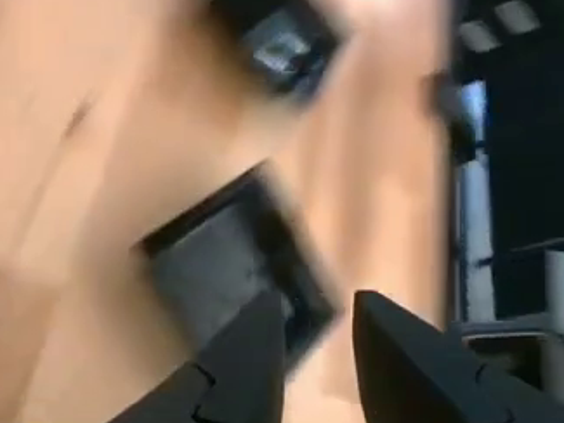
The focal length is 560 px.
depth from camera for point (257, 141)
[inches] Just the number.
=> 8.8
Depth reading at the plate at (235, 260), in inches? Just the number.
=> 7.3
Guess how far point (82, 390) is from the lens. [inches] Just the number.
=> 5.9
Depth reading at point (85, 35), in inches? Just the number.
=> 7.0
